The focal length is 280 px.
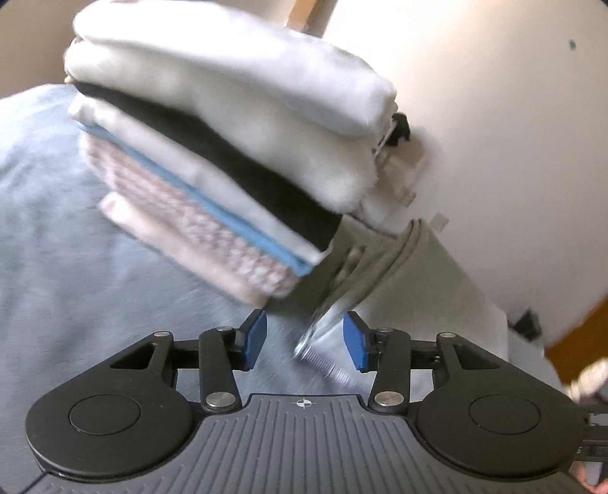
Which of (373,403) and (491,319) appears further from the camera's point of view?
(491,319)

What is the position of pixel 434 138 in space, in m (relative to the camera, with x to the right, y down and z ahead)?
(0.608, -0.530, 1.177)

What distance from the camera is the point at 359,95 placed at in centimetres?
14.1

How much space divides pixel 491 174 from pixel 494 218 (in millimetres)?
236

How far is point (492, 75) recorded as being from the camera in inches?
35.73

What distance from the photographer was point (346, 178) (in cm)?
18.3

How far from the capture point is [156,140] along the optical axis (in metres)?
0.207

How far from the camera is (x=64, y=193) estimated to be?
0.916 feet

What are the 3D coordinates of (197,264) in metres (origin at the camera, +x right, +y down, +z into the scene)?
(-0.112, 0.014, 0.286)

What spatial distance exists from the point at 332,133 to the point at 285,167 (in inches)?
1.63

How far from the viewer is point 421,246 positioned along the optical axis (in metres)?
0.349

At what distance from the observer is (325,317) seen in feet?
0.904

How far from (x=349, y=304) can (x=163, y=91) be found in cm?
24.4

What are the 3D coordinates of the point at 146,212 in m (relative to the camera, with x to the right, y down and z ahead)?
(-0.176, -0.044, 0.284)

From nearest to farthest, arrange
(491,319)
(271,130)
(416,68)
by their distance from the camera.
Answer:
1. (271,130)
2. (491,319)
3. (416,68)

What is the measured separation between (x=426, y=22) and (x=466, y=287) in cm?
124.2

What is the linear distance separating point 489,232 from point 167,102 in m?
1.557

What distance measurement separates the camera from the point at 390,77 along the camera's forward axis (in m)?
1.089

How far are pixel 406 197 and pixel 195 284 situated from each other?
1296 millimetres

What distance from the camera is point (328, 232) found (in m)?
0.226

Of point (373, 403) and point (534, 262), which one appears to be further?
point (534, 262)

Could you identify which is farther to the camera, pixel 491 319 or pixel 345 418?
pixel 491 319

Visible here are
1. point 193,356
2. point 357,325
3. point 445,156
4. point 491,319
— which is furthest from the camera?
point 445,156
